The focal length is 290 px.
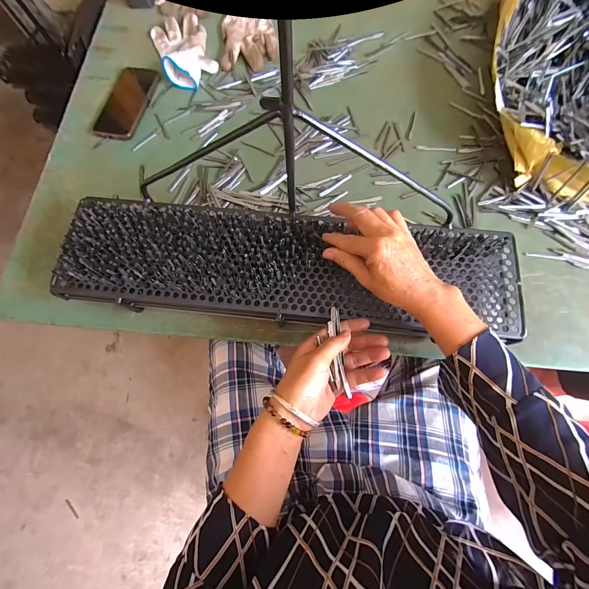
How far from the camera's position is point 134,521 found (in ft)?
2.943

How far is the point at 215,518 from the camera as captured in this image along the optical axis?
0.277 m

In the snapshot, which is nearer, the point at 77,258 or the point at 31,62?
the point at 77,258

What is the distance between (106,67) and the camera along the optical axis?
59.3 centimetres

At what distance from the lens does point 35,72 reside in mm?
1185

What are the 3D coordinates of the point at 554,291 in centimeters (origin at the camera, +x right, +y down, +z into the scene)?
(39.4, -0.5, 43.6)

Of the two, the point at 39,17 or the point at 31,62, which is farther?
the point at 31,62

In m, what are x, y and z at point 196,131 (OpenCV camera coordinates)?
(-0.180, -0.298, 0.531)

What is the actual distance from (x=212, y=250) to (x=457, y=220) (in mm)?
387

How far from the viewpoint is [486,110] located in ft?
1.747

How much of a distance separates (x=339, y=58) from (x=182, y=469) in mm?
1183

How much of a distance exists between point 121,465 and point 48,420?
1.059ft

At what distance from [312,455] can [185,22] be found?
86.2 centimetres

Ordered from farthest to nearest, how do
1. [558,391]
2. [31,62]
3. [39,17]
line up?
[31,62]
[39,17]
[558,391]

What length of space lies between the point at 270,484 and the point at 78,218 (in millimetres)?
413

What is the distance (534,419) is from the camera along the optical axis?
24.5cm

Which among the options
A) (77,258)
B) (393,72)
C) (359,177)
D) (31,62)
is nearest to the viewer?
(77,258)

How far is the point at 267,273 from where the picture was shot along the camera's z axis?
369mm

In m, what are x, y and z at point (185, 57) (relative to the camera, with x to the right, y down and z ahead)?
(-0.206, -0.446, 0.549)

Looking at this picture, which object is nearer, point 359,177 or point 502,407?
point 502,407

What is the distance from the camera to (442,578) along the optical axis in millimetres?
235

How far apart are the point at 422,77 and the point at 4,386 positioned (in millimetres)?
1543

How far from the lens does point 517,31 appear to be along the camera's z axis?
50.6 centimetres
